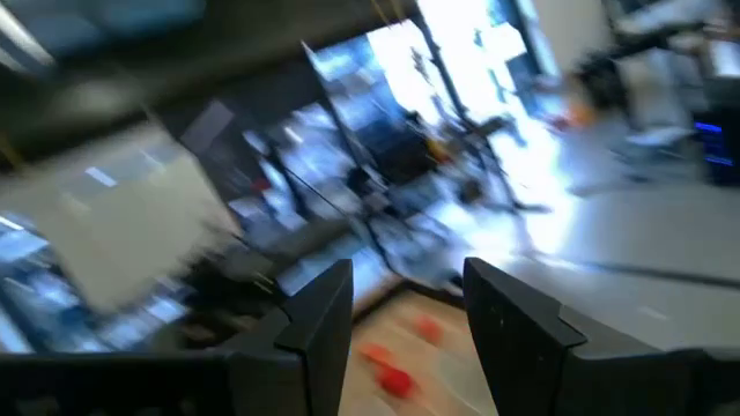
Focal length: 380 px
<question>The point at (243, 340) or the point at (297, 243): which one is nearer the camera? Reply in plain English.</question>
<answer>Between the point at (243, 340) and the point at (297, 243), the lens is nearest to the point at (243, 340).</answer>
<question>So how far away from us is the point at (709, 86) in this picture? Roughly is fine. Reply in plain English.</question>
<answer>From the lens, the point at (709, 86) is about 2351 millimeters away.</answer>
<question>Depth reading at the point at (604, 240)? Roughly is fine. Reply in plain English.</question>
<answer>The distance between the camera and the point at (604, 240) comes out to 2323 millimeters.</answer>
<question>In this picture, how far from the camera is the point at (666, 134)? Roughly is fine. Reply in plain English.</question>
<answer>Relative to the camera, the point at (666, 134) sits at a depth of 2966 millimeters.</answer>
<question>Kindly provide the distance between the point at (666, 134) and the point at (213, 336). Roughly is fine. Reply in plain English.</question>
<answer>The distance from the point at (666, 134) to the point at (213, 336) is 3604 millimeters.</answer>
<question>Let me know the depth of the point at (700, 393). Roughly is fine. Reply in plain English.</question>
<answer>The z-distance from the camera to the point at (700, 393) is 37 millimeters.</answer>
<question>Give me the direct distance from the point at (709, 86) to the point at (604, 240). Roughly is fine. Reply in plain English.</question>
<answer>The straight-line distance between the point at (709, 86) and the point at (604, 240) is 1198 millimeters.</answer>
